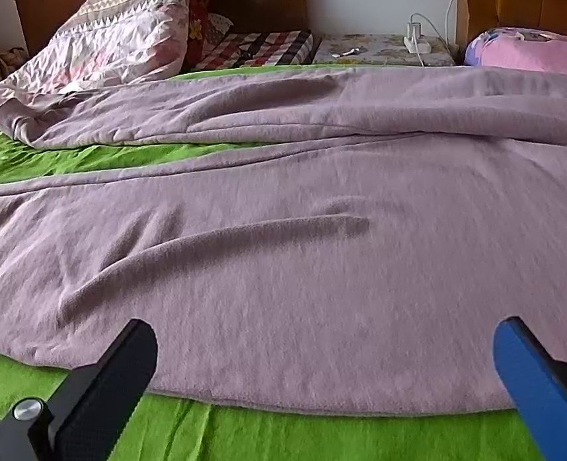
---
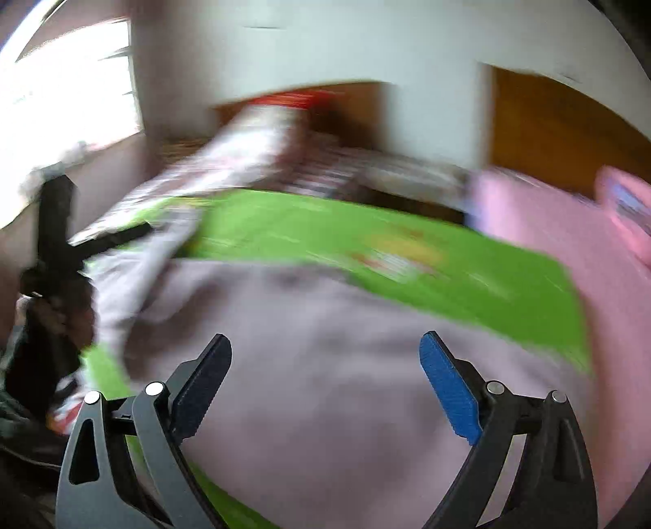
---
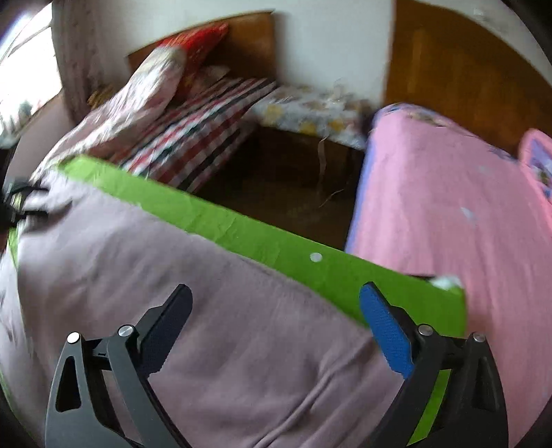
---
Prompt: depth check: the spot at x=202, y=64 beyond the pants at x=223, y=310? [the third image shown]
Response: yes

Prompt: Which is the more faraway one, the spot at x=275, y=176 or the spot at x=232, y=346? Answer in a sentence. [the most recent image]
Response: Of the spot at x=275, y=176 and the spot at x=232, y=346, the more remote from the camera is the spot at x=275, y=176.

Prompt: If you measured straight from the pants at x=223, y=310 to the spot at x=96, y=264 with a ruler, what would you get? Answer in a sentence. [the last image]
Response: The direct distance between the pants at x=223, y=310 and the spot at x=96, y=264 works out to 0.154 meters.

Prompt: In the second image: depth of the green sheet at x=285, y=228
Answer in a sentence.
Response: Looking through the camera, the green sheet at x=285, y=228 is about 0.459 meters away.

